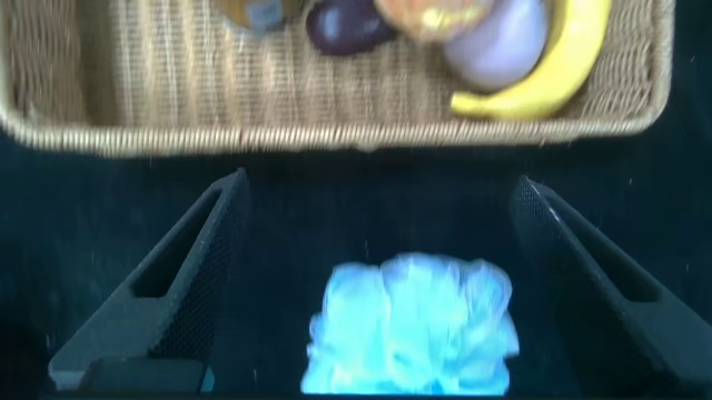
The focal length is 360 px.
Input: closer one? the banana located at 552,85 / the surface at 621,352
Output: The surface at 621,352
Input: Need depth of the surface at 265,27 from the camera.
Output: Roughly 9.8 in
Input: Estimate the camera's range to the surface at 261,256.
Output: Roughly 11.1 in
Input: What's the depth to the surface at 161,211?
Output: Roughly 10.8 in
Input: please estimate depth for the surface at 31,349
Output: Roughly 10.8 in
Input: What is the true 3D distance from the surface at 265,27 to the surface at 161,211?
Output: Roughly 6.2 in
